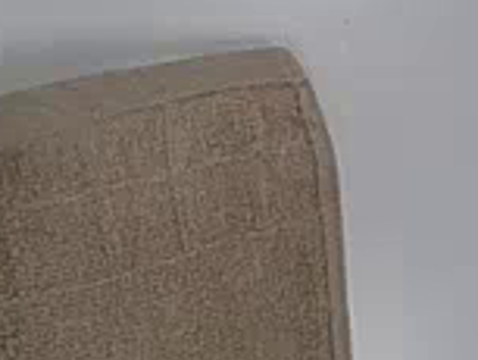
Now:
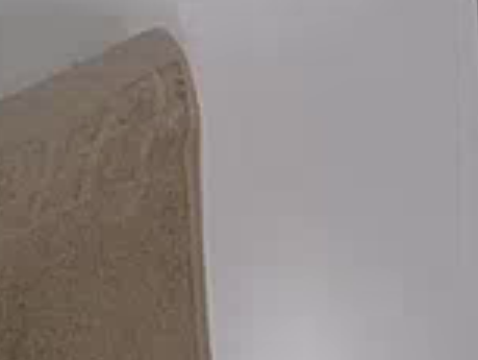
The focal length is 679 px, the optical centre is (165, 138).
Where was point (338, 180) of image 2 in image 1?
[453, 265]
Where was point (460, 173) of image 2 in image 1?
out of view
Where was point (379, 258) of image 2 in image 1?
out of view
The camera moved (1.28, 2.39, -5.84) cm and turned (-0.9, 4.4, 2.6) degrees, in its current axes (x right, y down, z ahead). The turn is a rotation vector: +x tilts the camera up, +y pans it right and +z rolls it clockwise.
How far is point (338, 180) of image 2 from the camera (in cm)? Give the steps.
Match in image 1: (453, 265)
Lens distortion: small
With the camera's turn undone = (453, 265) rotated by (0.9, -4.4, -2.6) degrees = (398, 239)
Parallax in x = 398 − 338 = 60 px
Pixels from centre = 398 − 165 = 233 px
Depth = (focal length × move right − pixels from centre × move ahead) / parallax = (679 × 1.28 − 233 × (-5.84)) / 60 = (869.12 − (-1360.72)) / 60 = 2229.84 / 60 = 37.2 cm
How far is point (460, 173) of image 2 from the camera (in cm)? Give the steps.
Match in image 1: out of view, so can't triangulate
Depth ≈ 41.4 cm
